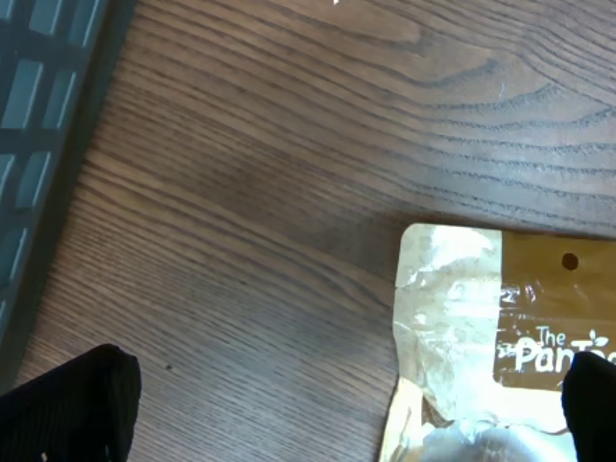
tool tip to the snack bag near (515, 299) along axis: 3 inches
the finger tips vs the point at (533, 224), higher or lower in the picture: lower
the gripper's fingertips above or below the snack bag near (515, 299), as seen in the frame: below
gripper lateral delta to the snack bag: 3 inches to the right
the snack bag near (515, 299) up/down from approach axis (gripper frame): 2 inches down
